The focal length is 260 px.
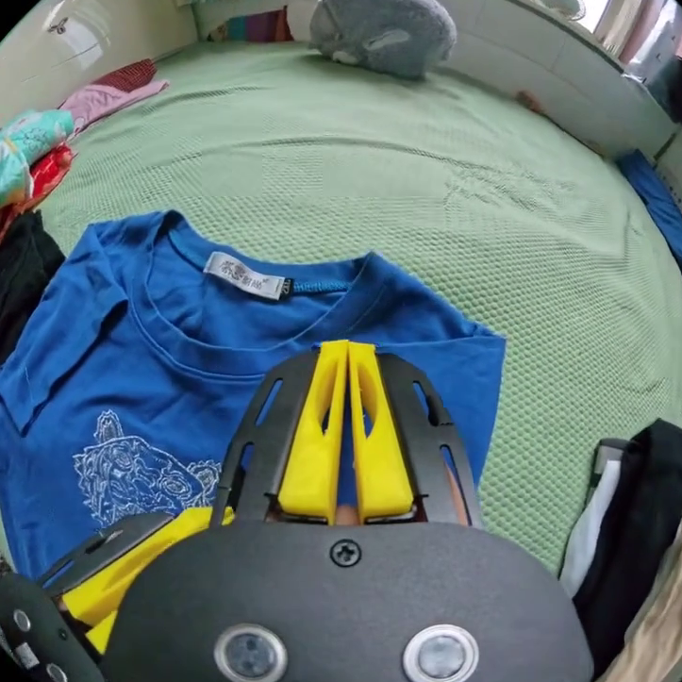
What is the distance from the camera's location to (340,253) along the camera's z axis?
0.202 metres

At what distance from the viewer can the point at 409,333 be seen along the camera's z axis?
0.605ft

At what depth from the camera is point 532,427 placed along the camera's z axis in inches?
6.37

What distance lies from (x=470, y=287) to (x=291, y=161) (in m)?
0.234

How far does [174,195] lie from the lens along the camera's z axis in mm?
225

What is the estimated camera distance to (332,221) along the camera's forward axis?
219 mm

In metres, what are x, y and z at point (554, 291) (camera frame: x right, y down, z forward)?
(0.217, -0.053, 0.212)

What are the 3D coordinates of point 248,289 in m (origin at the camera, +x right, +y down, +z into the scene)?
(-0.066, -0.037, 0.181)

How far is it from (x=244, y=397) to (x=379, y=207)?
203 millimetres

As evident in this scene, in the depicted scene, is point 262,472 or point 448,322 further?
point 448,322

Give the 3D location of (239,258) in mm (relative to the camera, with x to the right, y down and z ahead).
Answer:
(-77, -62, 187)

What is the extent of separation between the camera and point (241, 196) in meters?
0.225

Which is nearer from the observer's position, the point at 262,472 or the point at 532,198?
the point at 262,472

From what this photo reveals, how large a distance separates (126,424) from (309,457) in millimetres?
168

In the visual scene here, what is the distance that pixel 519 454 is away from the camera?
0.506 ft

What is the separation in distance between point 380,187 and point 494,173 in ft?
0.731

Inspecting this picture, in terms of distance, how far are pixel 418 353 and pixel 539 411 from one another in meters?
0.113

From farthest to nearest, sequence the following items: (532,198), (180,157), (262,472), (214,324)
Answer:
(532,198) > (180,157) > (214,324) > (262,472)

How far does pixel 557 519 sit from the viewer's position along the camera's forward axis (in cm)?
13.0

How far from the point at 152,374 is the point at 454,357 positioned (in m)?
0.220

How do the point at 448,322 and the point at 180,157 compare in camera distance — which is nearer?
the point at 448,322

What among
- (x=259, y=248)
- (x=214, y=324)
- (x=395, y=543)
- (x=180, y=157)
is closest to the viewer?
(x=395, y=543)

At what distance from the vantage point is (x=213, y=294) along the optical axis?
177 mm
